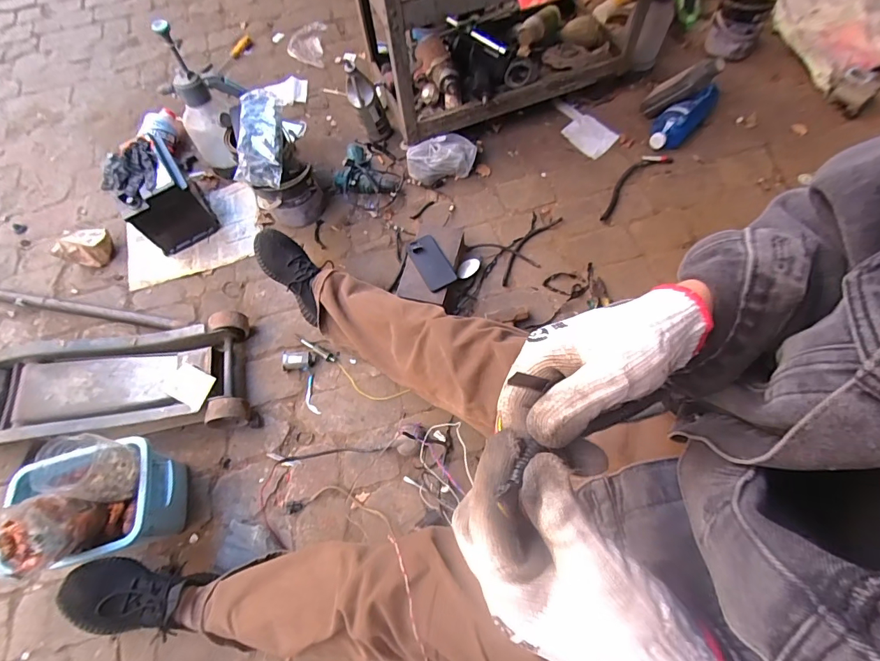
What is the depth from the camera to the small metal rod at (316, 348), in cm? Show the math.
Opposite edges: (300, 338), (336, 361)
True size across the view ≈ 10.1 cm
Size in the image = √((336 - 300)² + (361 - 338)²) = 43 px
Focal length ≈ 420 px
Depth = focal length × true size / size in the image = 420 × 10.1 / 43 = 98.7 cm
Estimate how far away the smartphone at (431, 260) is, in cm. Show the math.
Opposite edges: (417, 239), (447, 287)
True size across the view ≈ 13.6 cm
Size in the image = √((447 - 417)² + (287 - 239)²) = 57 px
Depth = focal length × true size / size in the image = 420 × 13.6 / 57 = 100.2 cm
